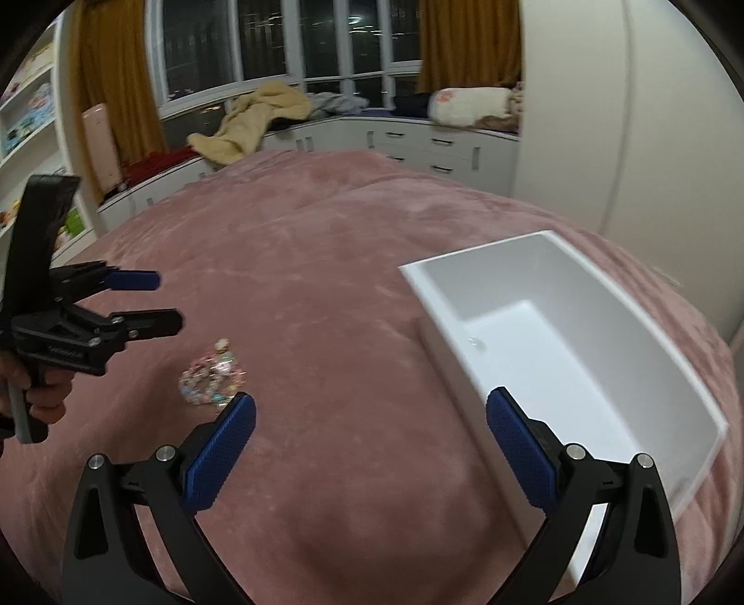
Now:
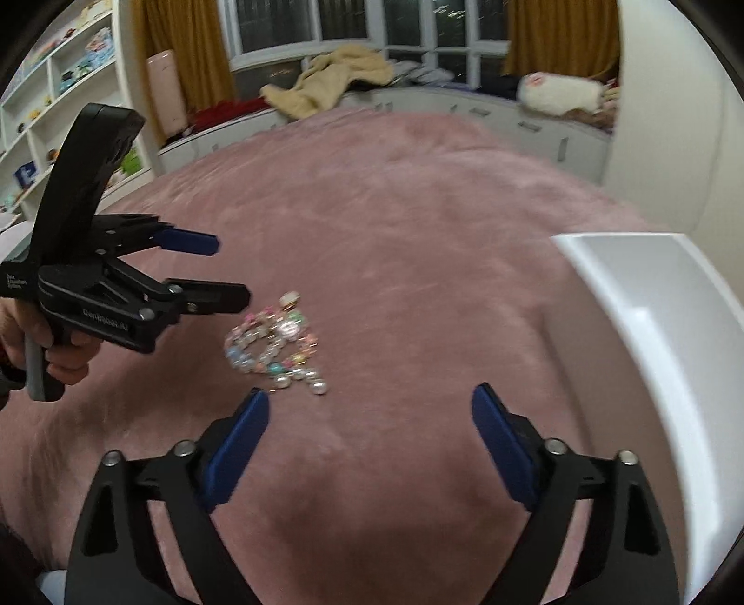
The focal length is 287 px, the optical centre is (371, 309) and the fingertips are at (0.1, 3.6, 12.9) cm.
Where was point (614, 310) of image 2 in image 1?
[440, 324]
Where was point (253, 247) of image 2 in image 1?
[190, 306]
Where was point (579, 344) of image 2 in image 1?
[437, 347]
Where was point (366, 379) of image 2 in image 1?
[281, 396]
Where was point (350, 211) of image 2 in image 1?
[263, 263]
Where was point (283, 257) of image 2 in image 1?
[214, 311]
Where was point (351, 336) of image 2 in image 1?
[267, 366]
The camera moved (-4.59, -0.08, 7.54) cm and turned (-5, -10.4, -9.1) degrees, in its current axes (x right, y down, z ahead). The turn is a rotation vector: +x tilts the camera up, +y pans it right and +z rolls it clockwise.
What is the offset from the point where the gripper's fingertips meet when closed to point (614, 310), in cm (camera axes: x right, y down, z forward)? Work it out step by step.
Same point in image 1: (440, 324)
Lens distortion: too large to triangulate
Estimated depth ≈ 11.0 cm
Right of the camera ≈ 12.7 cm
Down from the camera ≈ 0.1 cm
Offset = (right, down, depth) - fingertips = (12.7, 0.1, 11.0) - (0.1, 3.6, 12.9) = (12.6, -3.5, -1.9) cm
Between the fingers? no
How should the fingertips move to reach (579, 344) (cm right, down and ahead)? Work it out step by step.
Same point in image 1: (437, 347)
Lens distortion: too large to triangulate
Estimated depth ≈ 15.8 cm
Right of the camera ≈ 14.3 cm
Down from the camera ≈ 2.4 cm
Offset = (right, down, depth) - fingertips = (14.3, 2.4, 15.8) - (0.1, 3.6, 12.9) = (14.2, -1.2, 2.9) cm
Between the fingers? no
